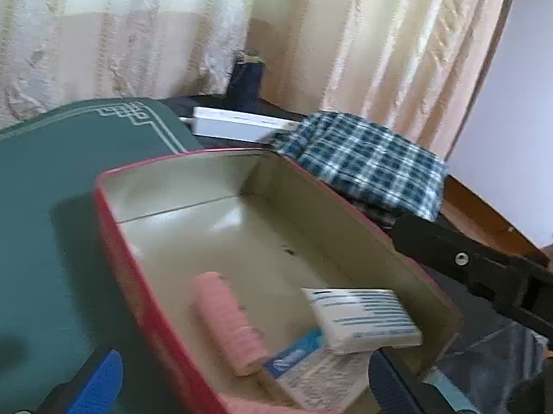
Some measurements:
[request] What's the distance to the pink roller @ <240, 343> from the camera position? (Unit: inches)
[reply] ~7.5 in.
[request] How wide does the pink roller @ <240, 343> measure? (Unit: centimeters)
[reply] ~2.3 cm.
